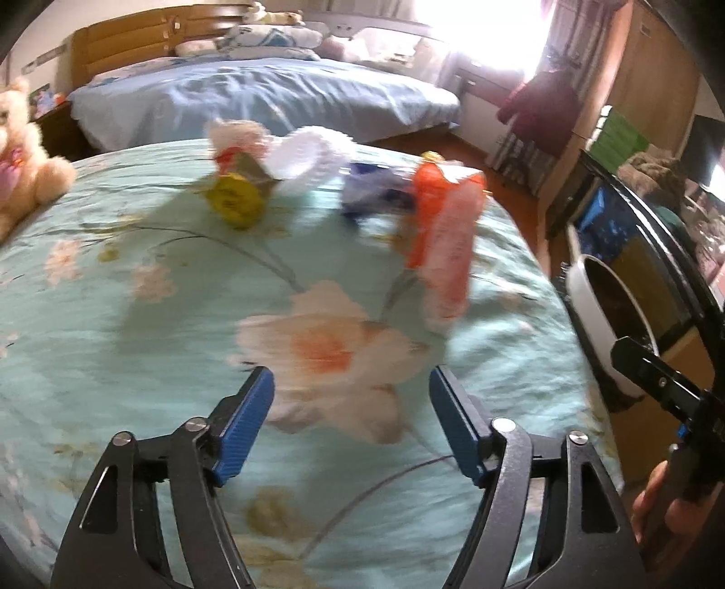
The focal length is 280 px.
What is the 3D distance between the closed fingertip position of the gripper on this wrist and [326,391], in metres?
0.024

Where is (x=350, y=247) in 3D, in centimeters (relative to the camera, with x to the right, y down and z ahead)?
(0.1, -4.0, 22.1)

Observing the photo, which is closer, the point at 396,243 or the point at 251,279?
the point at 251,279

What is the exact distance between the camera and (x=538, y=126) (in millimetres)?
1400

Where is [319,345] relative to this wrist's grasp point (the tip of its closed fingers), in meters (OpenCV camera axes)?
(-0.017, -0.007, 0.031)

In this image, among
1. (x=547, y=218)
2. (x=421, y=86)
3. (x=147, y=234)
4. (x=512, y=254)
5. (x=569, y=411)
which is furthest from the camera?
(x=547, y=218)

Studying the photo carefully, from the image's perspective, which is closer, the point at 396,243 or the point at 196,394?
the point at 196,394

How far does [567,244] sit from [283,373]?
1207mm

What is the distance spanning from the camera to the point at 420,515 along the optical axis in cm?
10.7

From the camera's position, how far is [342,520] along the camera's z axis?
10.1cm

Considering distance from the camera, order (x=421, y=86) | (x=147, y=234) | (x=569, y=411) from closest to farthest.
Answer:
(x=569, y=411) → (x=147, y=234) → (x=421, y=86)

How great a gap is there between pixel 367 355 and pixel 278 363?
0.052 metres

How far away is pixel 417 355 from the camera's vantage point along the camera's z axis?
6.68 inches

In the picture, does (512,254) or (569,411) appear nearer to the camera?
(569,411)

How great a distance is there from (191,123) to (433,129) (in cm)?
134.5

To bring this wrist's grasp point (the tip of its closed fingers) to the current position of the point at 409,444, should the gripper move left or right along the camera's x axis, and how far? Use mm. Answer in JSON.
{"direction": "right", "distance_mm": 32}

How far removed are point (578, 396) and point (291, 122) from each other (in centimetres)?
66.2

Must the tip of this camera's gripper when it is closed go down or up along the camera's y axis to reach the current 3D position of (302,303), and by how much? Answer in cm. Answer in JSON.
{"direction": "up", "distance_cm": 3.1}

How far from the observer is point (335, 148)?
0.204m

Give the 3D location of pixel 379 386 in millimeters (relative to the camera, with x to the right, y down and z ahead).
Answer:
(17, 50, 152)

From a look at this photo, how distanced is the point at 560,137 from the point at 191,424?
2364 mm

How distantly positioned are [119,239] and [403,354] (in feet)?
0.808

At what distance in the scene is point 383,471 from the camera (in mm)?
121

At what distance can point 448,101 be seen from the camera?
4.083 feet

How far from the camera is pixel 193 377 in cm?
13.1

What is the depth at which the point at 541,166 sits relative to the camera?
1.797 meters

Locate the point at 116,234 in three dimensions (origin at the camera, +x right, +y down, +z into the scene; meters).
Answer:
(-0.207, -0.057, 0.180)
